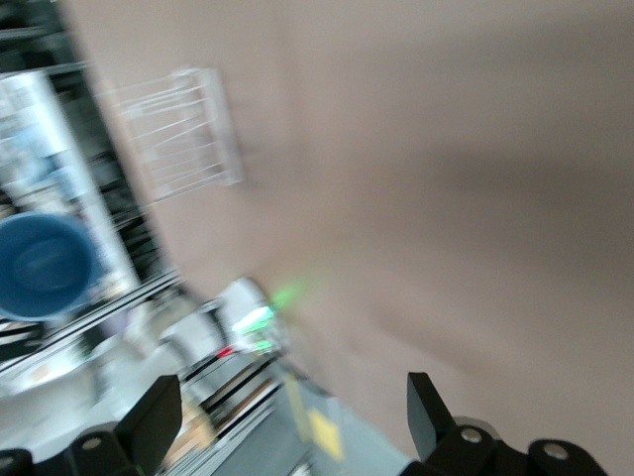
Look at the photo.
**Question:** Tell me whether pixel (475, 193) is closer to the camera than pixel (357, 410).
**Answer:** Yes.

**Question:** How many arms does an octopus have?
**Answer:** Eight arms.

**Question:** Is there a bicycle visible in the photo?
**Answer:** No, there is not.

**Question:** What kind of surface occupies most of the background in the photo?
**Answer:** Most of the background is a plain, beige-brown surface.

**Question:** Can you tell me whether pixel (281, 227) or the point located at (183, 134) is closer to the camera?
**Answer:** Pixel (281, 227).

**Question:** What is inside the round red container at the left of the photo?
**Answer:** The round container is blue, not red.

